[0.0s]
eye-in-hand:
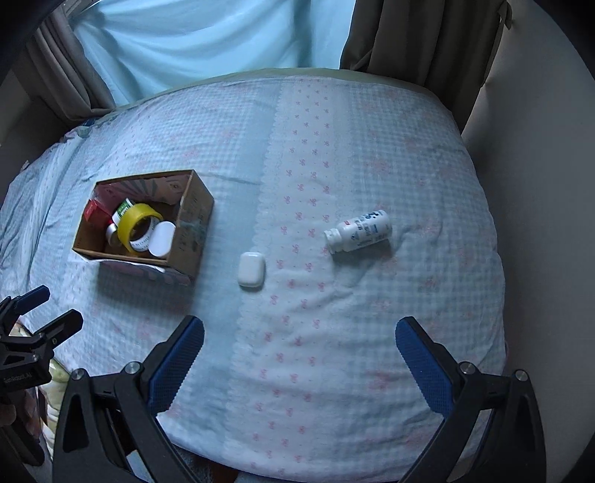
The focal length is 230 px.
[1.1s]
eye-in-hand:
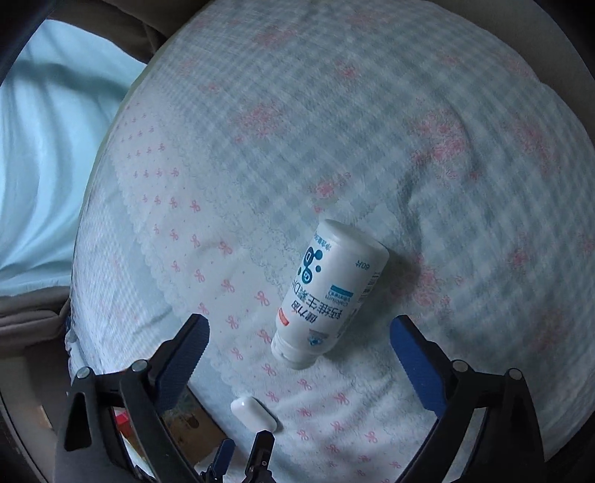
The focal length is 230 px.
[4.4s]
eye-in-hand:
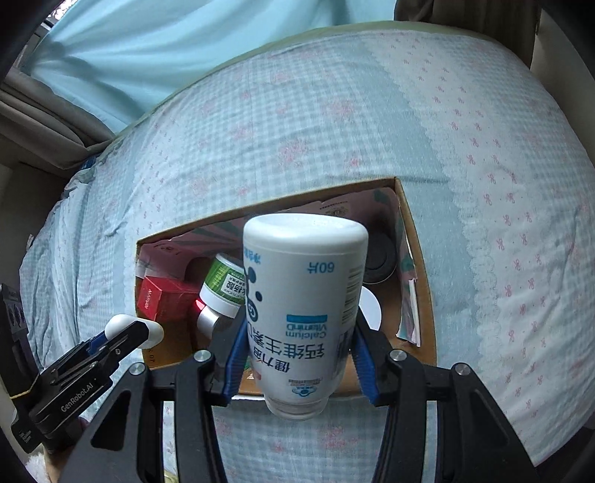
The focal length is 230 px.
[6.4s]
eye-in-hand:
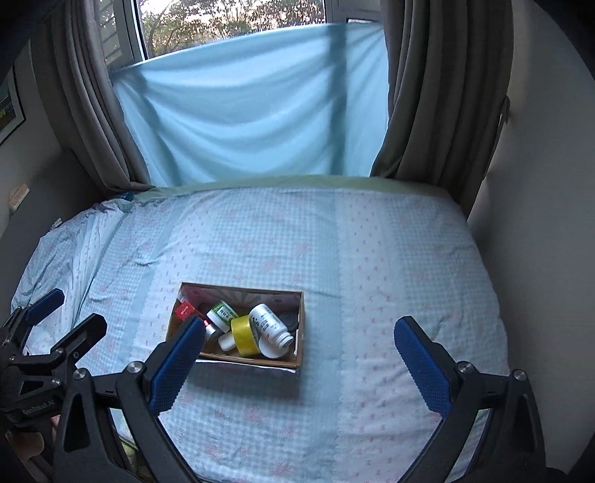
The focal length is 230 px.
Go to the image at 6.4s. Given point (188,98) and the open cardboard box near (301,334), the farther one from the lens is point (188,98).
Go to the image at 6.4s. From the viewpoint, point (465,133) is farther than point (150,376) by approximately 537mm.
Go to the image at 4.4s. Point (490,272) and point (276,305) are 271mm apart.
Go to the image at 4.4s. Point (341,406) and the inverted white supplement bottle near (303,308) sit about 228mm from each other.
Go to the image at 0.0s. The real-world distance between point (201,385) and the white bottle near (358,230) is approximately 353mm.
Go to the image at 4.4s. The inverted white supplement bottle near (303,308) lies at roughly 76mm from the camera.
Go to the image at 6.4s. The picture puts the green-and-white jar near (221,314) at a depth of 497mm.
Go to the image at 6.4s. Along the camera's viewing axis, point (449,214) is 687mm out.
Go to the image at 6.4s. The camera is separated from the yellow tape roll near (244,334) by 445mm.
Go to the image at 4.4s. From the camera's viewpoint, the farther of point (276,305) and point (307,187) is point (307,187).
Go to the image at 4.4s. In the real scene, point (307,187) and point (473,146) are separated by 252mm, point to point.
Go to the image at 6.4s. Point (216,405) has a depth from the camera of 421mm.
